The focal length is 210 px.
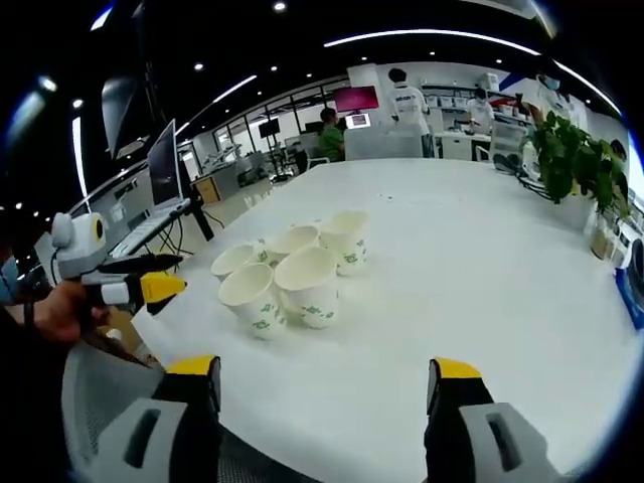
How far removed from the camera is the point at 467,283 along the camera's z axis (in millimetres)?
257

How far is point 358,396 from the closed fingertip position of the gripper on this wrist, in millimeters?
103

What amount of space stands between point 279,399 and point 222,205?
4.021 m

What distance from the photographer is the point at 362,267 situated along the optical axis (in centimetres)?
33.4

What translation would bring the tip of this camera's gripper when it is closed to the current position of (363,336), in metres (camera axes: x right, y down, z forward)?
(0.038, 0.041, 0.111)

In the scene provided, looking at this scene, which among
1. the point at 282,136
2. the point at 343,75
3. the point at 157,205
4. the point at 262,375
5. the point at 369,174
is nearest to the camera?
the point at 262,375

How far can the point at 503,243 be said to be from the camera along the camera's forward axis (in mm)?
299

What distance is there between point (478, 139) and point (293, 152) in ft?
10.724

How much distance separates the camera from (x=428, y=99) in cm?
293.7

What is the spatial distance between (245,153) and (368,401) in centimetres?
557.6

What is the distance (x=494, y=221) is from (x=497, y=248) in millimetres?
112

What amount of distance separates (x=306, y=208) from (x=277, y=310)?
42.8cm

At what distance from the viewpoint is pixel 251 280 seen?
0.261 meters

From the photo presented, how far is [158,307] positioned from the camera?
0.357m

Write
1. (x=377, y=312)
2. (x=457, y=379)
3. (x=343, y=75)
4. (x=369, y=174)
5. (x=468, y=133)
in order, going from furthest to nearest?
1. (x=343, y=75)
2. (x=468, y=133)
3. (x=369, y=174)
4. (x=377, y=312)
5. (x=457, y=379)

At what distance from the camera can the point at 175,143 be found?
0.387m

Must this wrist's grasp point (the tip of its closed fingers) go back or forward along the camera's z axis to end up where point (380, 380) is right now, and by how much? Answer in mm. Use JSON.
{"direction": "forward", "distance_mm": 59}

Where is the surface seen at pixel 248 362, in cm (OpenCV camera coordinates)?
(-9.6, 13.6, 23.6)

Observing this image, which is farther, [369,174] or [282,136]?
[282,136]

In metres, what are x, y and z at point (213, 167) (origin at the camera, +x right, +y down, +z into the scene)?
(-2.551, -2.098, 4.179)

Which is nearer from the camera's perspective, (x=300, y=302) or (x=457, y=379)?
(x=457, y=379)

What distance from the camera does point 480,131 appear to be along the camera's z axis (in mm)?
2068

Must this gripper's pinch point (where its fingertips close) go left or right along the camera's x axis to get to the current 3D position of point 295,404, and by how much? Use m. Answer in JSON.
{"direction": "left", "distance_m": 0.040}

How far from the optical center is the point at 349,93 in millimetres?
2127

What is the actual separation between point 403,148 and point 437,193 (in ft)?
1.869

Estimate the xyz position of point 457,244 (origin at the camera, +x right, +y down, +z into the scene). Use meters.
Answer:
(0.248, -0.024, 0.333)

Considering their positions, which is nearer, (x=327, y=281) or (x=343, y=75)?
(x=327, y=281)
